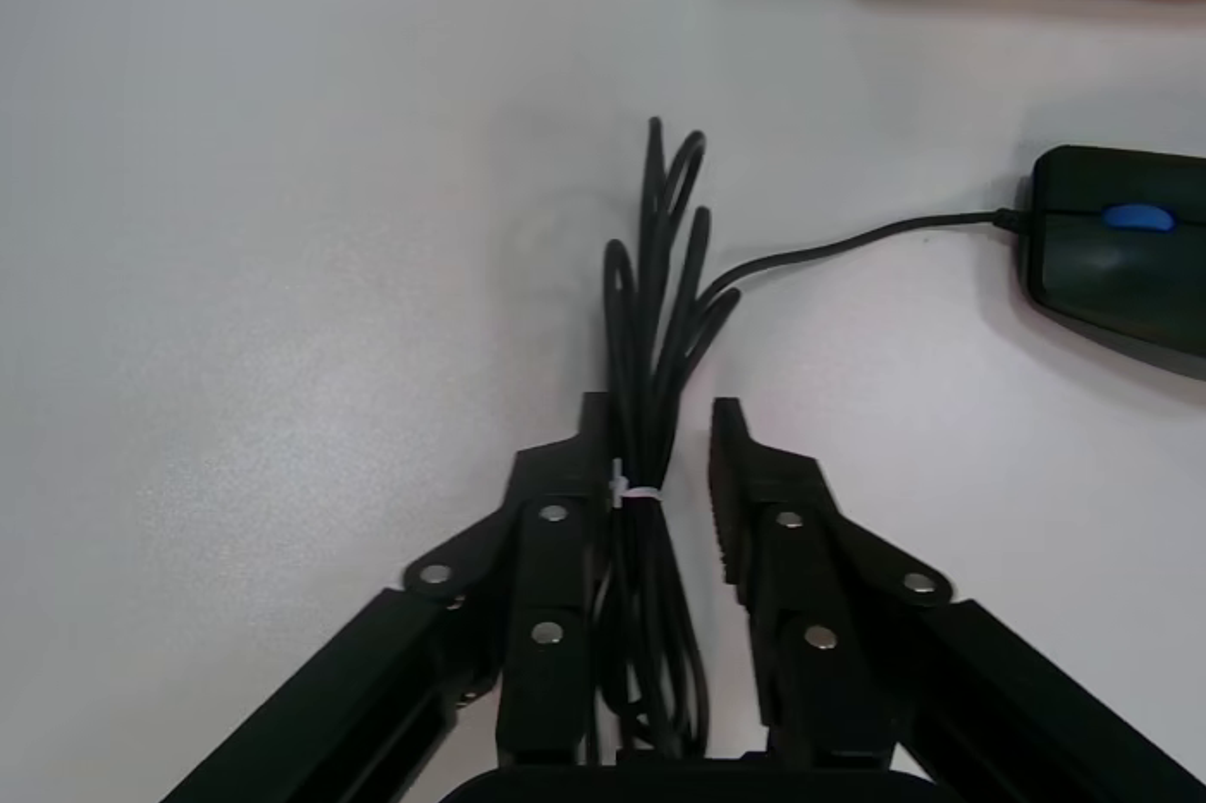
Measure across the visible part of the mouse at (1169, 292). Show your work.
True size ≈ 5.9 cm
Edge pixels: (1162, 367), (1184, 155)
Size in pixels = sqrt((1184 - 1162)^2 + (367 - 155)^2) = 213 px
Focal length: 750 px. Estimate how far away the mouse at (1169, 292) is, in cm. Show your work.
Distance = focal length * true size / size in pixels = 750 * 5.9 / 213 = 20.8 cm
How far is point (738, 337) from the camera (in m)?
0.192
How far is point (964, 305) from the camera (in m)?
0.202
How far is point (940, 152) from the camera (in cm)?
21.3
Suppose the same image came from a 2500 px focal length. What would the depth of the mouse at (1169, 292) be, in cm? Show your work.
Distance = focal length * true size / size in pixels = 2500 * 5.9 / 213 = 69.2 cm
